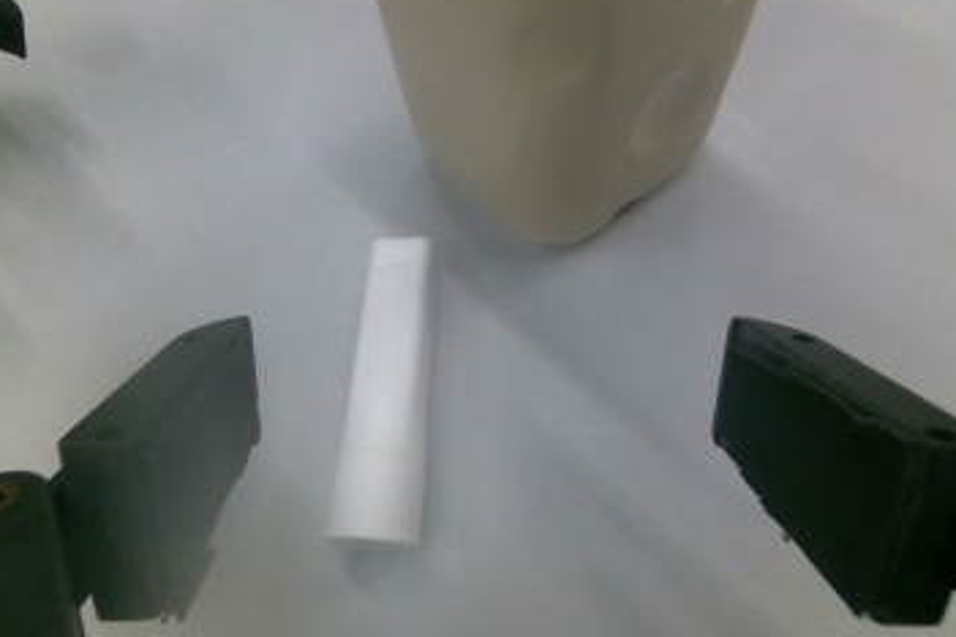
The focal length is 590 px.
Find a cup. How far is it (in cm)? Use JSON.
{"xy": [565, 93], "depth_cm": 13.1}
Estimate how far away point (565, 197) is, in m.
0.17
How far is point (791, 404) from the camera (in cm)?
8.0
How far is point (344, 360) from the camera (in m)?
0.19
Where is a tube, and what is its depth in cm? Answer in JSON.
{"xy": [388, 393], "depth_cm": 15.7}
